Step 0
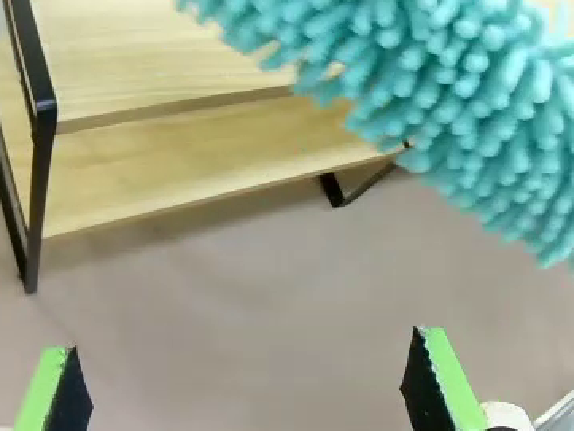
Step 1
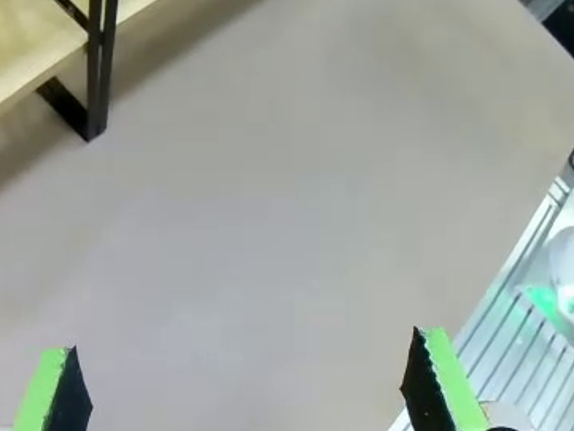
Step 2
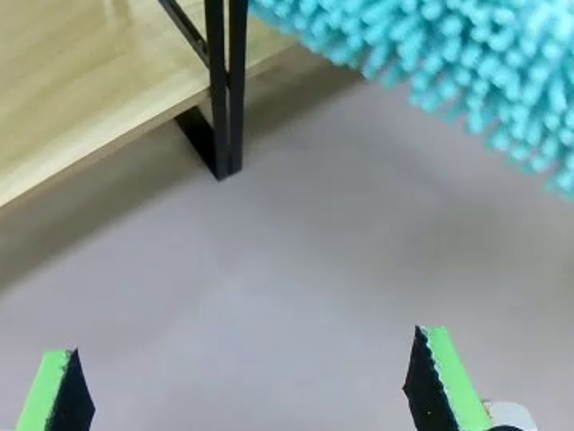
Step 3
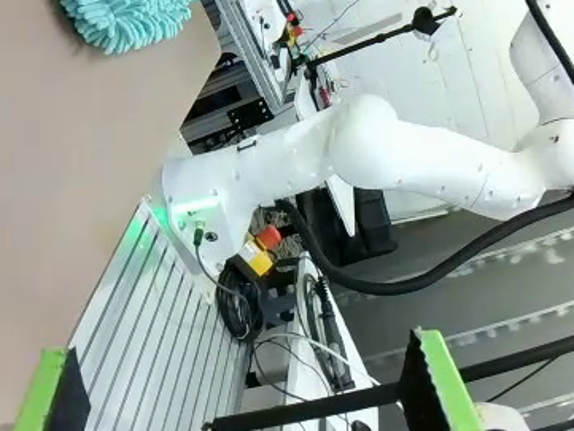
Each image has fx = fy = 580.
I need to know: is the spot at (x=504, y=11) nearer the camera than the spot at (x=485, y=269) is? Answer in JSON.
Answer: {"value": true}
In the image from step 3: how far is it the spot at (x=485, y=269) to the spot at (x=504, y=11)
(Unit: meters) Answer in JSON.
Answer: {"value_m": 1.720}
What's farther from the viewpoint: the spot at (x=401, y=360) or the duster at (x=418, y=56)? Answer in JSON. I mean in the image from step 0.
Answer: {"value": "spot at (x=401, y=360)"}
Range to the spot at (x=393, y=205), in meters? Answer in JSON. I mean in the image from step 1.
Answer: {"value_m": 0.608}
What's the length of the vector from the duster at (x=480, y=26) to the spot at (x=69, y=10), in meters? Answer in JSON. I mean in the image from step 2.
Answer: {"value_m": 0.272}
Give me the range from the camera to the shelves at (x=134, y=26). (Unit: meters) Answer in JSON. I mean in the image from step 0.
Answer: {"value_m": 0.317}
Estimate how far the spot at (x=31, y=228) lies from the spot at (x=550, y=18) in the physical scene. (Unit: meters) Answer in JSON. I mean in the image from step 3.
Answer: {"value_m": 0.825}
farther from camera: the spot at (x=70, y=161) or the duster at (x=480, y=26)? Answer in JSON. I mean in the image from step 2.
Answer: {"value": "spot at (x=70, y=161)"}
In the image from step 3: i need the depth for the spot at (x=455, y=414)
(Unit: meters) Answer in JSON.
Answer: {"value_m": 0.108}
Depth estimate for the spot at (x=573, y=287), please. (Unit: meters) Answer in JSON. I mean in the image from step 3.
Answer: {"value_m": 3.499}
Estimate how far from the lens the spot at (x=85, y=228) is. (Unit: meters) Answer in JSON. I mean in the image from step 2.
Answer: {"value_m": 0.480}
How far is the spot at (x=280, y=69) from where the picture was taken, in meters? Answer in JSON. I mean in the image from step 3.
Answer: {"value_m": 2.108}
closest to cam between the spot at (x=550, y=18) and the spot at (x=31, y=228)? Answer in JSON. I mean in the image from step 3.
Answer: {"value": "spot at (x=31, y=228)"}
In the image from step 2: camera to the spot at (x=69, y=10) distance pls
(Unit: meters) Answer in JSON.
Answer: {"value_m": 0.361}
